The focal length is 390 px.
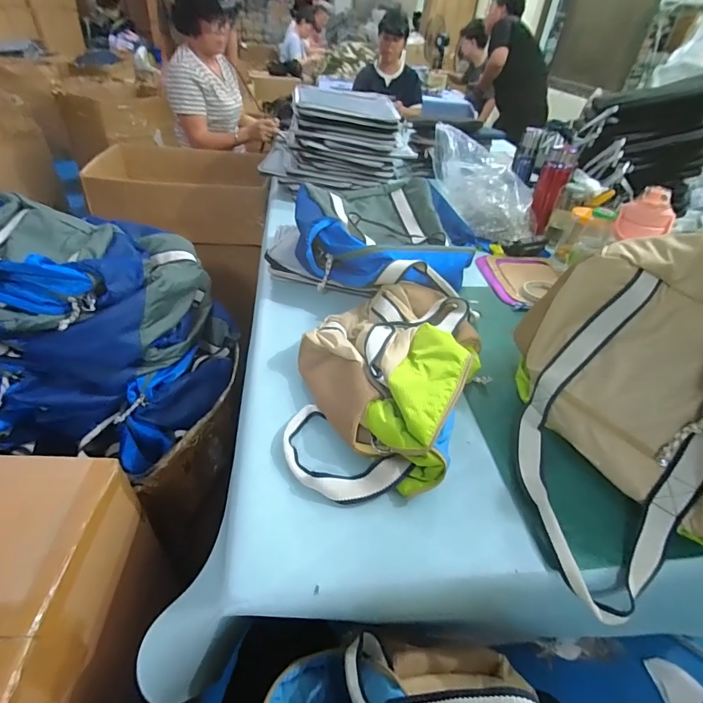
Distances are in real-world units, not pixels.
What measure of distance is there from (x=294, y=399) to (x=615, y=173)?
1.02m

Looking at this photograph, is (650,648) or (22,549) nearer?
(22,549)

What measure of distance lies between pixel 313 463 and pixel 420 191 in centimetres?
66.6

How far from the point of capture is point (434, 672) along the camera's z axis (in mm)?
475

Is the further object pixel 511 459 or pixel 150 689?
pixel 511 459

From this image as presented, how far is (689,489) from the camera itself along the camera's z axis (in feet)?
1.46

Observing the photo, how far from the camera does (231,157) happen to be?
155.3cm

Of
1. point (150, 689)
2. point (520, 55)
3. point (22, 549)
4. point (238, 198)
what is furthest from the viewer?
point (520, 55)

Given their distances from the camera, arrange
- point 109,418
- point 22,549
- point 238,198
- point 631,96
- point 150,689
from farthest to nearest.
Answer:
point 238,198
point 631,96
point 109,418
point 22,549
point 150,689

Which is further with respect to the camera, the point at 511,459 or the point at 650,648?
the point at 650,648

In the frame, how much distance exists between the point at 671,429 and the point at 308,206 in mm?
681

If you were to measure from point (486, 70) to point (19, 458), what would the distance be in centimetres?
257.0

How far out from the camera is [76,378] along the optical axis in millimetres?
757

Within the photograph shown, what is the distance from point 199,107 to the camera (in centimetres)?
152.0

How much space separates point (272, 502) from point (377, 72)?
7.669 ft

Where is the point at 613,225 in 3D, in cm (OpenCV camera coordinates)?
(58.3, -28.0, 87.8)

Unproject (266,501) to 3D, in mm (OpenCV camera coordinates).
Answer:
(-99, 174, 461)

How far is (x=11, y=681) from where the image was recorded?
36.1 cm

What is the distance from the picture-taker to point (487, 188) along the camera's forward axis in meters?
1.04

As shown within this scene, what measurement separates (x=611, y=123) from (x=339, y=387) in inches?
39.89

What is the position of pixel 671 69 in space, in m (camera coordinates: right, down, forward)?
(1.447, -1.273, 1.781)

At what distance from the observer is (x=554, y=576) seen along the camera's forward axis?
425 mm

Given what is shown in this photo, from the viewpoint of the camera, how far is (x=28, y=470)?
0.52 metres
